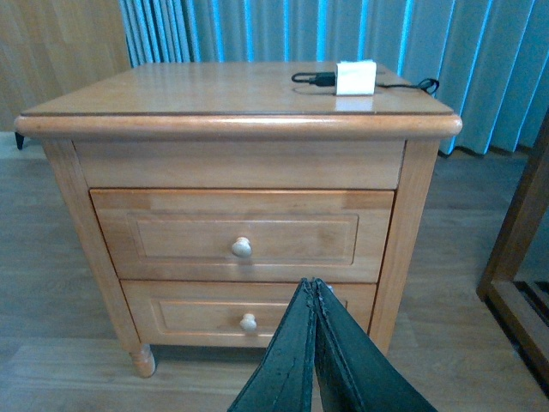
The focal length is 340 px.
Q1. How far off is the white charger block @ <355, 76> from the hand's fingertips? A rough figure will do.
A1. That's about 375mm.

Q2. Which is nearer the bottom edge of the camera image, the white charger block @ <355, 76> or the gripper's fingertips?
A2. The gripper's fingertips are nearer the bottom of the camera image than the white charger block @ <355, 76>.

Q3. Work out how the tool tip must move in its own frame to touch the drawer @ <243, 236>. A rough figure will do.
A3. Move 50mm to the left, 179mm down and 288mm forward.

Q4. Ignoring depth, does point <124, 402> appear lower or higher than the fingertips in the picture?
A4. Point <124, 402> is lower in the picture.

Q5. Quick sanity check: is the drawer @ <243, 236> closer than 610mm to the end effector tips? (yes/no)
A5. Yes.

